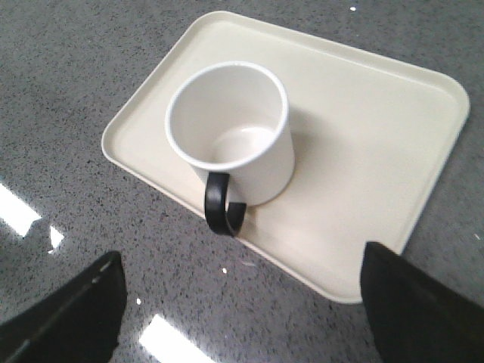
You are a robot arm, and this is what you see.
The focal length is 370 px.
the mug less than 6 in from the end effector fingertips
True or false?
false
